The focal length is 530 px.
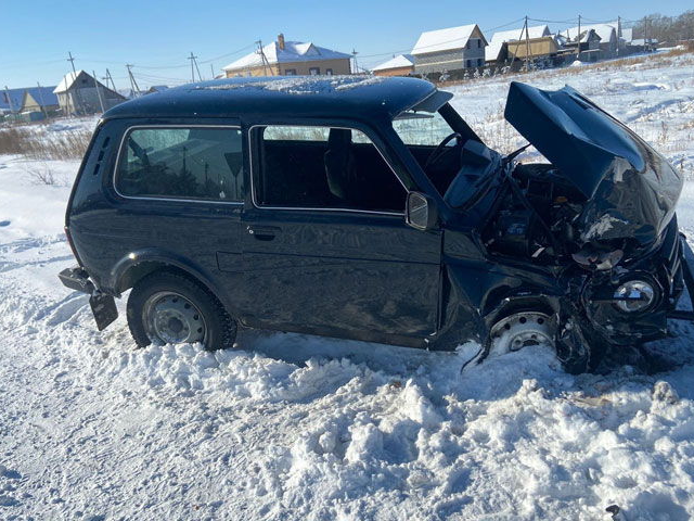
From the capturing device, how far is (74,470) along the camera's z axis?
10.1 feet

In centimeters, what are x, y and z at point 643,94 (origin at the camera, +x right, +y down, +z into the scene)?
(868, -484, 1536)

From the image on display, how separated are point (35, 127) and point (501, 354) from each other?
3858cm

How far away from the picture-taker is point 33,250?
22.9ft

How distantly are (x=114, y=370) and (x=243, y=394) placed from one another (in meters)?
1.15

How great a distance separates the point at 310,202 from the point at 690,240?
13.5 ft

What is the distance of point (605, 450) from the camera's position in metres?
2.74

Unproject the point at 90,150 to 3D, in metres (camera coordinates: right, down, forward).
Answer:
(-1.94, -0.83, 3.98)

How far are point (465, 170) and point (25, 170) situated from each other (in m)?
13.3

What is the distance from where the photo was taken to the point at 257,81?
4312 millimetres

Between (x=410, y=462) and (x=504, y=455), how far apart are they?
0.51 meters

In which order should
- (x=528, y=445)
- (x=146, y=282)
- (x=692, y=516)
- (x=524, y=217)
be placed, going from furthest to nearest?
(x=146, y=282), (x=524, y=217), (x=528, y=445), (x=692, y=516)

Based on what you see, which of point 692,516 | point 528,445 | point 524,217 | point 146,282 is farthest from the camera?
point 146,282

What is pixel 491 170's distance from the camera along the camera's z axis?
12.8 feet

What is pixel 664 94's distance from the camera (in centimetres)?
1494

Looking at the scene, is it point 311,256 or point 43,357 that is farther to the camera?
point 43,357

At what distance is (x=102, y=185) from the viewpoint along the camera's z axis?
3.93m

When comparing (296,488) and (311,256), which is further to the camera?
(311,256)

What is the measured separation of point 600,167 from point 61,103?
260ft

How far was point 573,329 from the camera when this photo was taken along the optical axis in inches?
125

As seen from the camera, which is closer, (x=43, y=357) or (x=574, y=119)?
(x=574, y=119)

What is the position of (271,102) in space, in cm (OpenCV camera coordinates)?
(-50, -106, 352)

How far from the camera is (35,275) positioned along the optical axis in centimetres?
601
